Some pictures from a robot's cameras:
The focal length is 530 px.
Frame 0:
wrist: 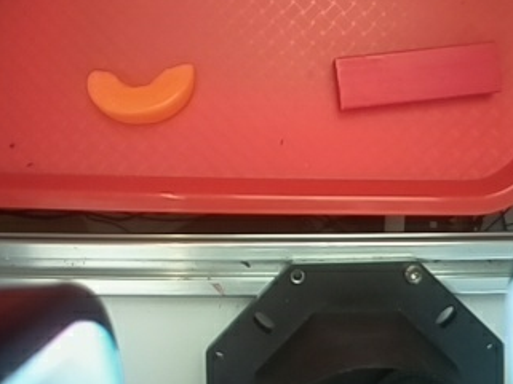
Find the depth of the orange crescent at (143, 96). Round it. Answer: 29 cm.
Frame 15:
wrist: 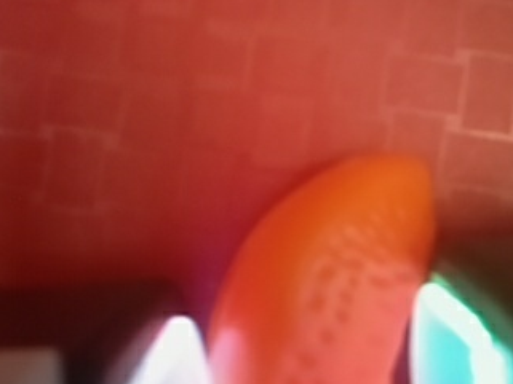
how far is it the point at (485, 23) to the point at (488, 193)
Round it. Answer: 2 cm.
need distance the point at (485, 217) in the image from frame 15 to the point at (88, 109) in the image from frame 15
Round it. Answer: 5 cm.
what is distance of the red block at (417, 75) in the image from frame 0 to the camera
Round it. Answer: 27 cm.
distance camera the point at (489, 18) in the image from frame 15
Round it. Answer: 6 cm.
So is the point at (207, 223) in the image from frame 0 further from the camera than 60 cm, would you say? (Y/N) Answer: N.
